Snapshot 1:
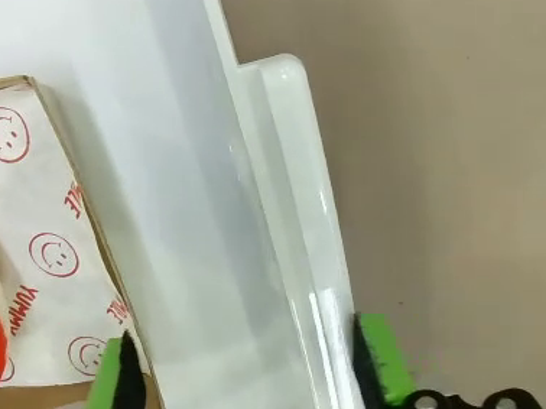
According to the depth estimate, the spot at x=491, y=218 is 0.185 metres from the camera.
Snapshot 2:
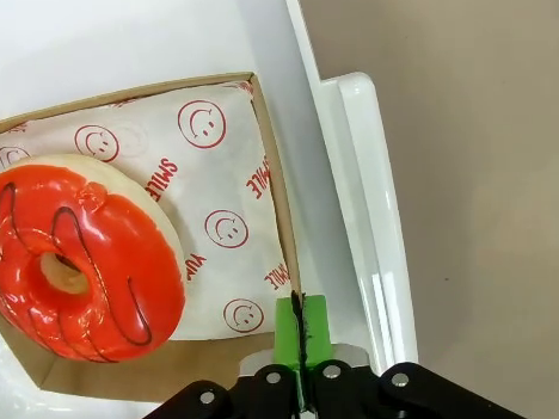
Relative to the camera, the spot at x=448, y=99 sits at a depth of 0.155 metres.
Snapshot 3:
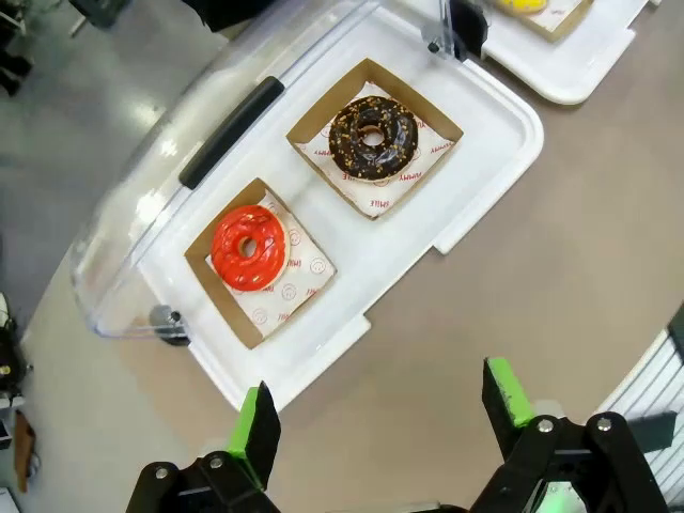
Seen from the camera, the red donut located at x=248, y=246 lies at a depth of 0.389 metres.
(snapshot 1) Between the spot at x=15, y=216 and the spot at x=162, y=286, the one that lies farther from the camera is the spot at x=162, y=286.
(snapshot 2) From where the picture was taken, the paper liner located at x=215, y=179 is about 0.171 metres away.
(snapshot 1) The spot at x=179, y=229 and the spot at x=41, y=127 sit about 0.058 metres from each other.
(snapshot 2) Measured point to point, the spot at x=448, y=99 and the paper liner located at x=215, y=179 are 0.097 metres apart.
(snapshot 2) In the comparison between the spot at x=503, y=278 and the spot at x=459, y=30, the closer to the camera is the spot at x=459, y=30.
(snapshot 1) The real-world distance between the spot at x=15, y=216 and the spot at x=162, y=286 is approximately 0.059 metres.
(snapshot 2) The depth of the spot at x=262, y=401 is 0.096 metres.
